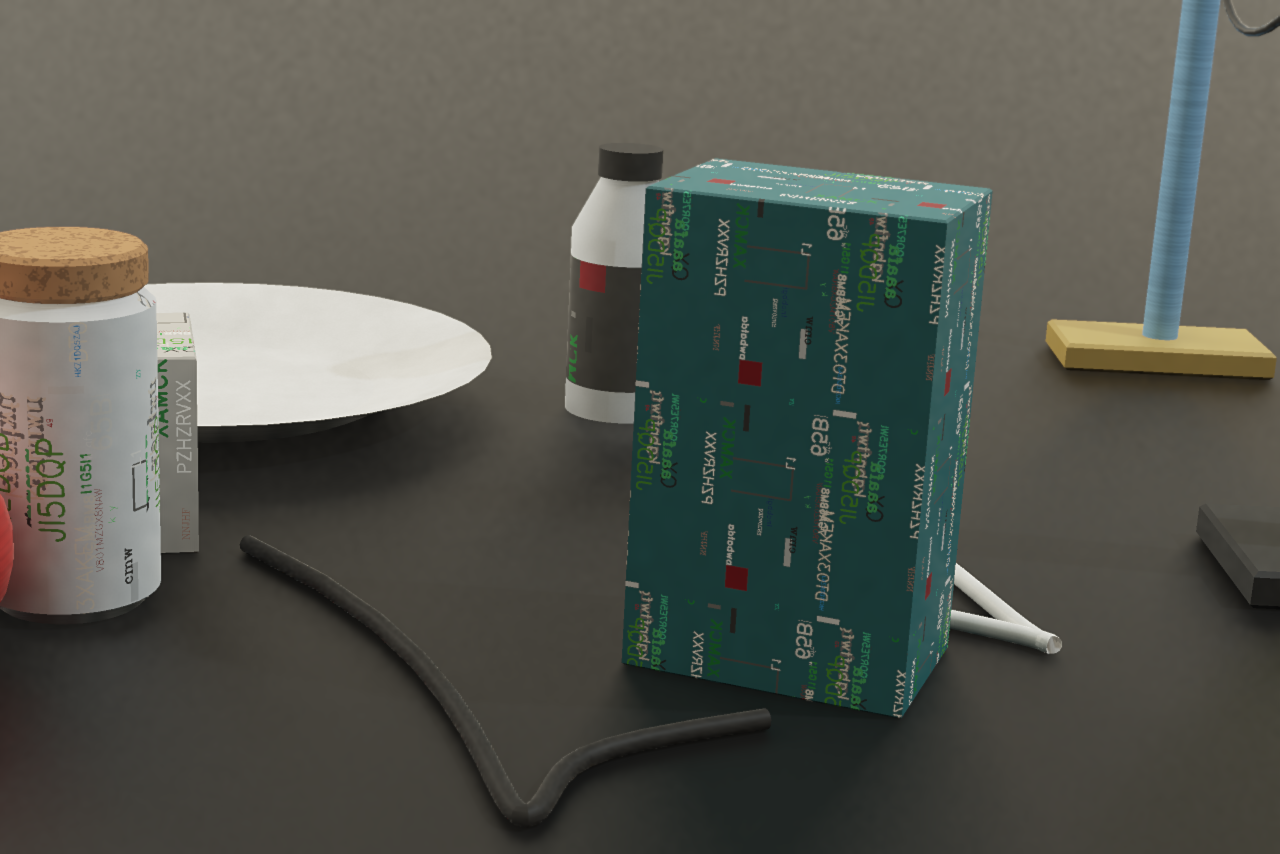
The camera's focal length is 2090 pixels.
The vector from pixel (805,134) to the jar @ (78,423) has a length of 1278 mm.
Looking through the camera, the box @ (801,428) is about 662 mm away.
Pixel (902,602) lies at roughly 665 mm from the camera.
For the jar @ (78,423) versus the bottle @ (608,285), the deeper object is the bottle.
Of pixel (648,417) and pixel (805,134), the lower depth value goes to pixel (648,417).
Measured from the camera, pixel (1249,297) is 1320 mm away.
